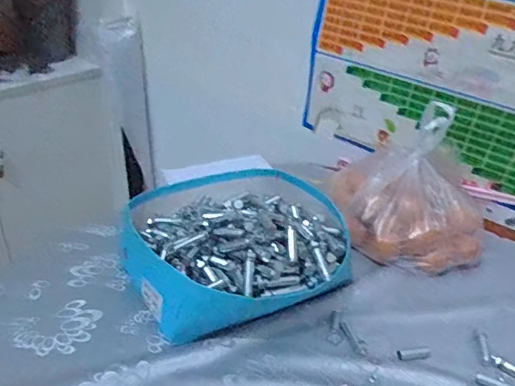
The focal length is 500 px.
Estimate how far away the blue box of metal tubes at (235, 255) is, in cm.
69.8
